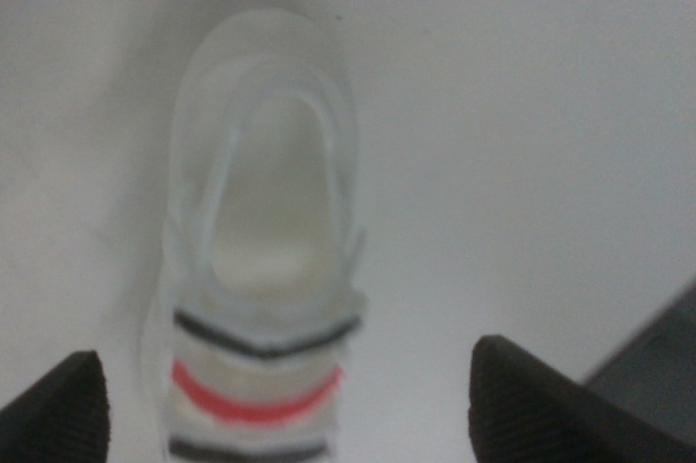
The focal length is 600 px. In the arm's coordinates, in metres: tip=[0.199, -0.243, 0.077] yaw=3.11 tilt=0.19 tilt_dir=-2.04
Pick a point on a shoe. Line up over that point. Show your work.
Shoe: pixel (264, 249)
Going straight down, the gripper lands at: (294, 368)
Gap right in the image ≈ -0.004 m
Gap up in the image ≈ 0.021 m
Image right, in the arm's axes = (cos(yaw), sin(yaw)) = (cos(3.11), sin(3.11)) = (-1.000, 0.032)
Image up, in the arm's axes = (-sin(yaw), cos(yaw)) = (-0.032, -1.000)
Move = gap right × image right + gap up × image up = -0.004 × (-1.000, 0.032) + 0.021 × (-0.032, -1.000) = (0.003, -0.021) m
New position = tip + move = (0.199, -0.243) + (0.003, -0.021) = (0.202, -0.264) m
Distance to move = √(0.003² + (-0.021)²) = 0.021 m
Lined up before the move (within 0.02 m)? 0.021 ≥ 0.02, so no
